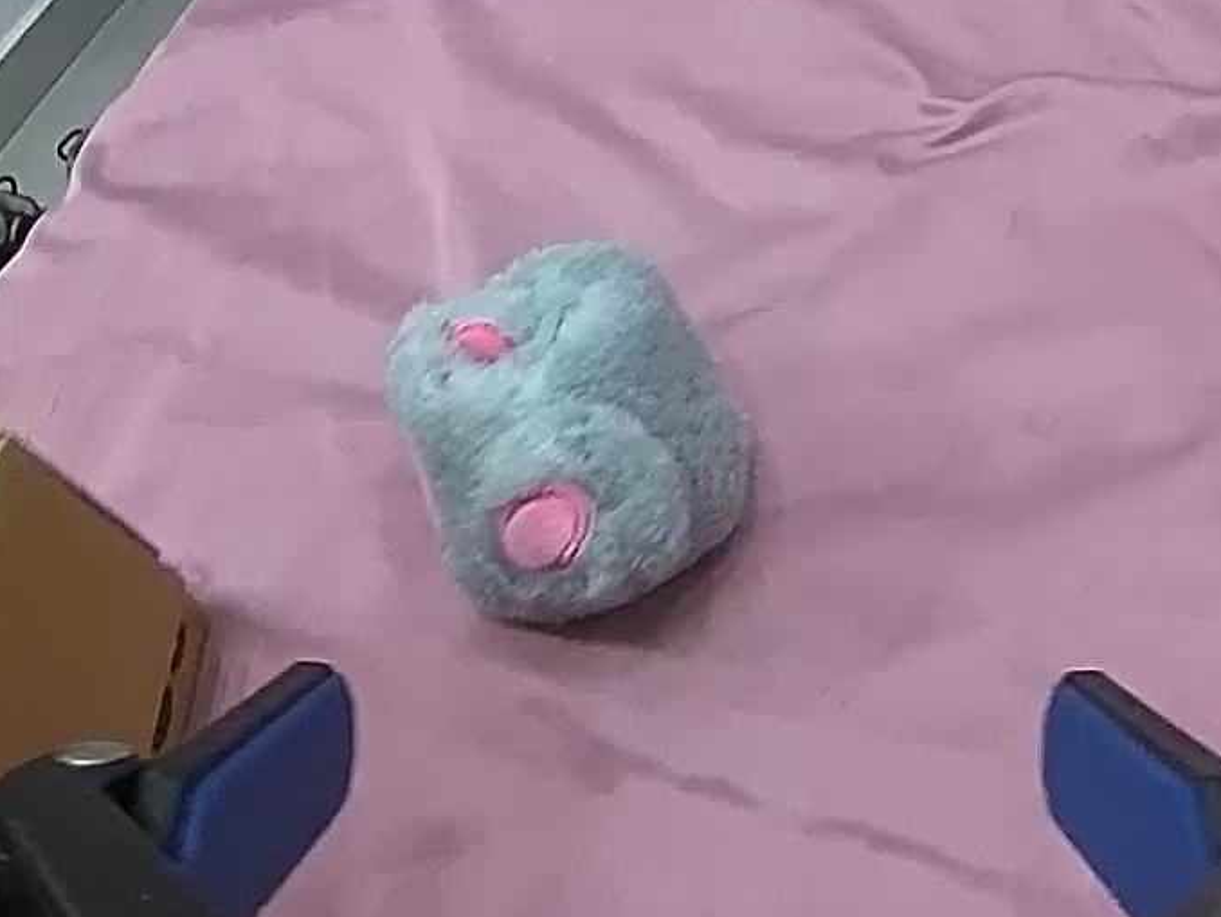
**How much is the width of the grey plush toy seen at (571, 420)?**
That'd be about 2.9 in.

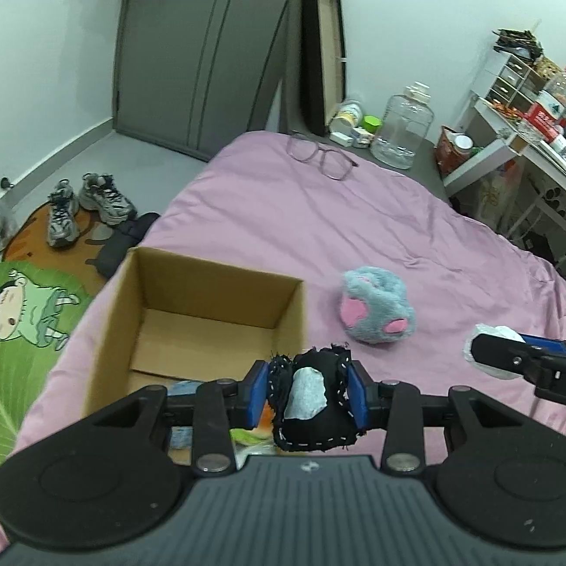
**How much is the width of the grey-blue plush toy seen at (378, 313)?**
That'd be about 3.1 in.

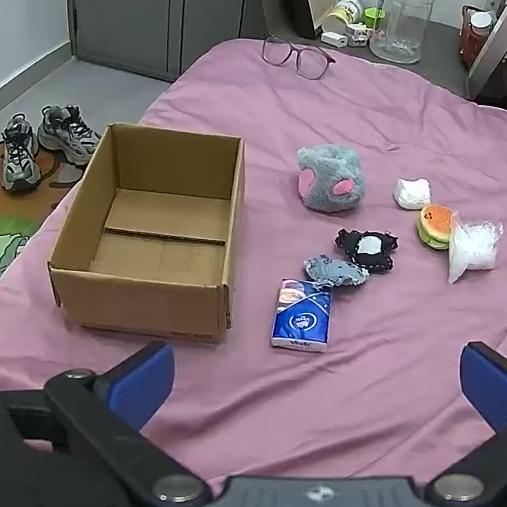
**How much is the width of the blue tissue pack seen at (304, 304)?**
That'd be about 2.0 in.

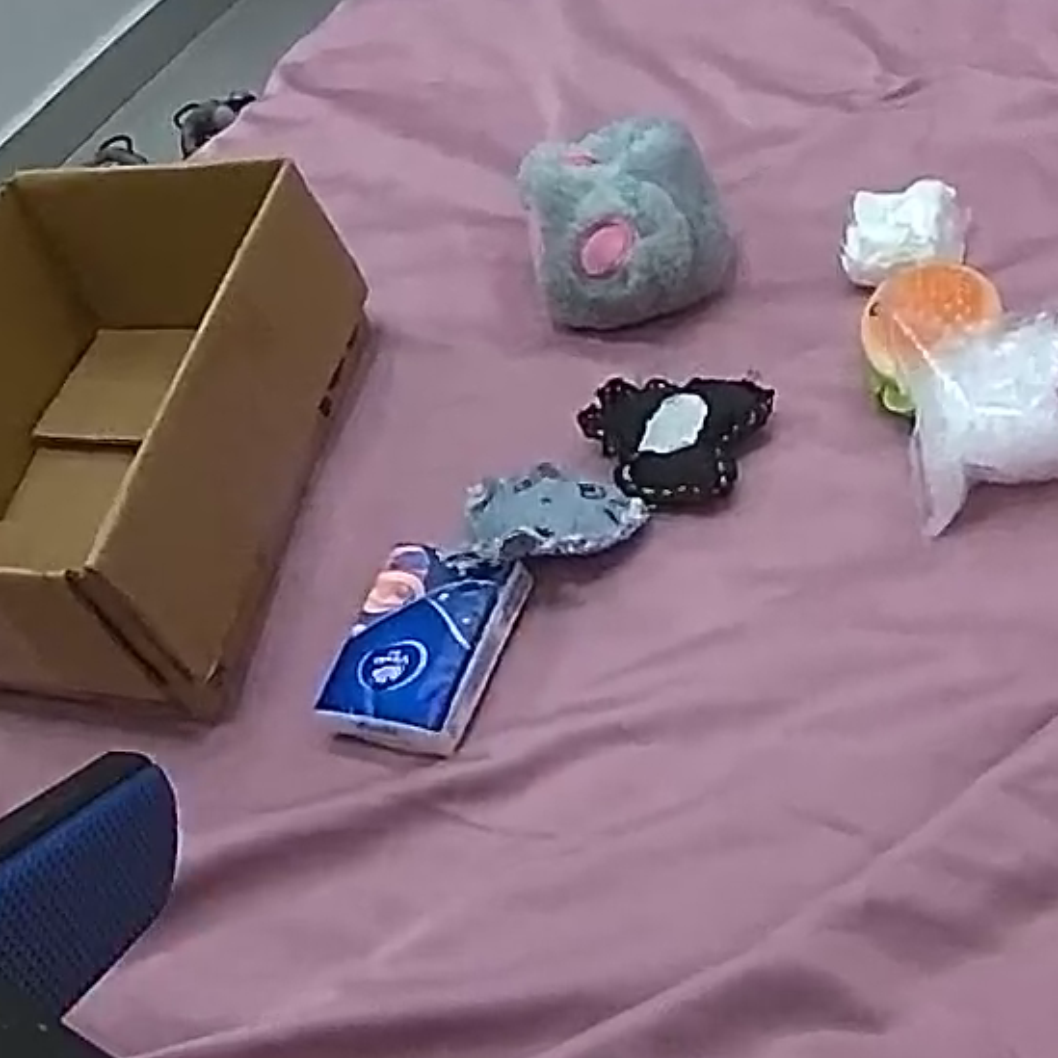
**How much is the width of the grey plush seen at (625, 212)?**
That'd be about 2.8 in.

